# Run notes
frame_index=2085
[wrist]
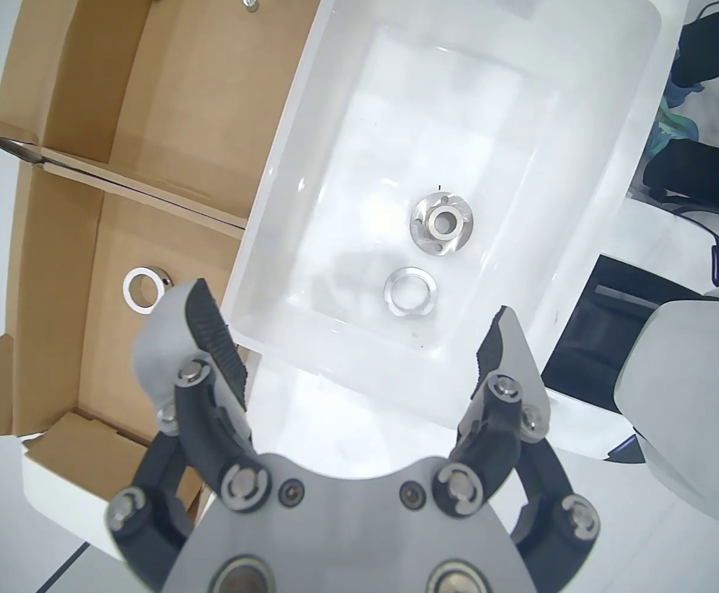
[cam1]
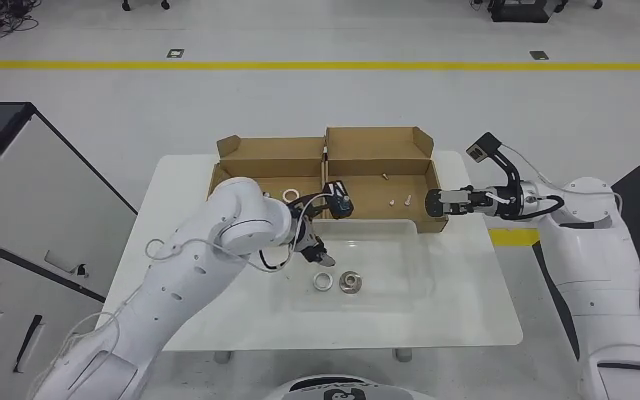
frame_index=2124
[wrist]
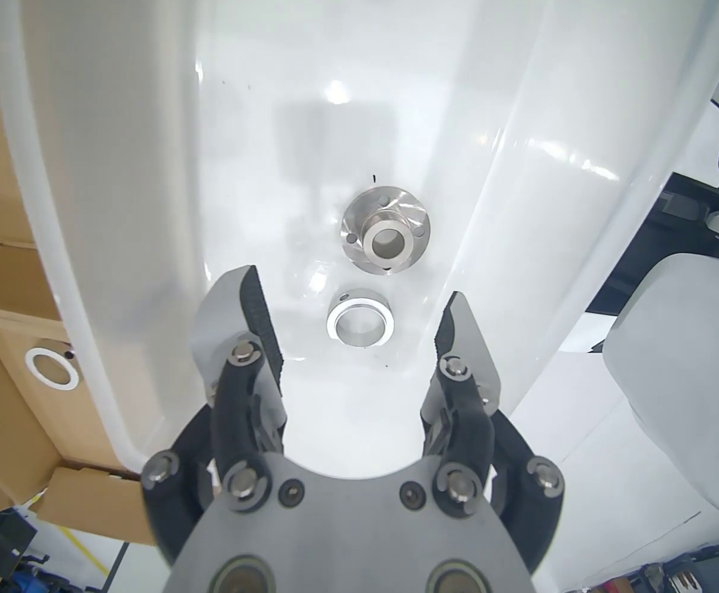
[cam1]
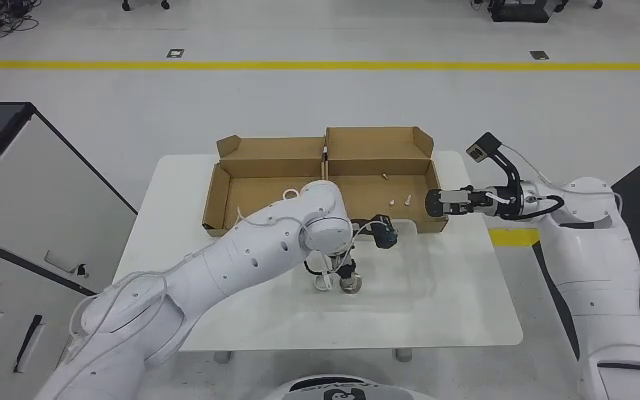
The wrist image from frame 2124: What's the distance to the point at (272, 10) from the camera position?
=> It's 13.0 cm away.
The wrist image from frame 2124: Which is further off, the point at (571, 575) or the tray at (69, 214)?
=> It would be the point at (571, 575).
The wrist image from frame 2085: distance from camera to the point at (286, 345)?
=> Estimated at 21.7 cm.
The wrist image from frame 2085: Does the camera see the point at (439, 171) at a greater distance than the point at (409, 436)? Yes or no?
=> No
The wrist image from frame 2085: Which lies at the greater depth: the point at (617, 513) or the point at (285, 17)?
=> The point at (617, 513) is farther.
